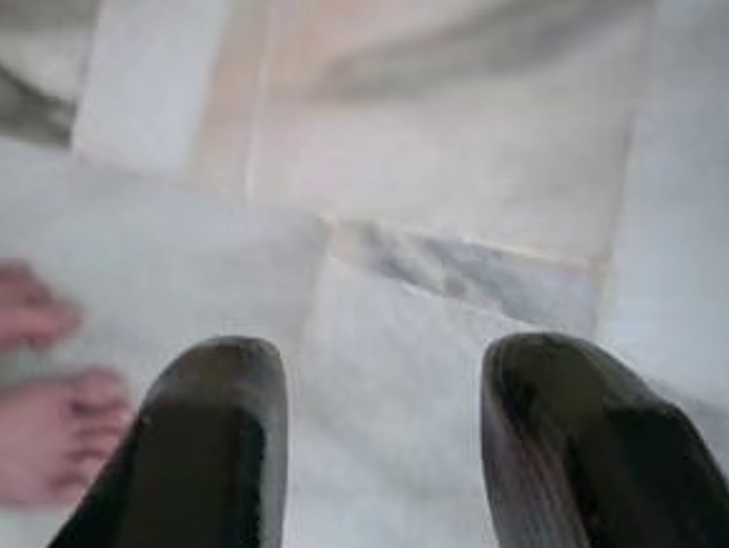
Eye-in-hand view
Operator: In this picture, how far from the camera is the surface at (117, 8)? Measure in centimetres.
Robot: 85.5 cm
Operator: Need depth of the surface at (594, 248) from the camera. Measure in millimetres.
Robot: 728 mm
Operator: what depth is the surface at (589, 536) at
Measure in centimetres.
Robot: 6.8 cm
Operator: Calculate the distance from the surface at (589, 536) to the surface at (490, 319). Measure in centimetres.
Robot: 66.4 cm
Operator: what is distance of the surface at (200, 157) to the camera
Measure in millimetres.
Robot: 806 mm
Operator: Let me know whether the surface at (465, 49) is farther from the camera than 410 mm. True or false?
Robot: true
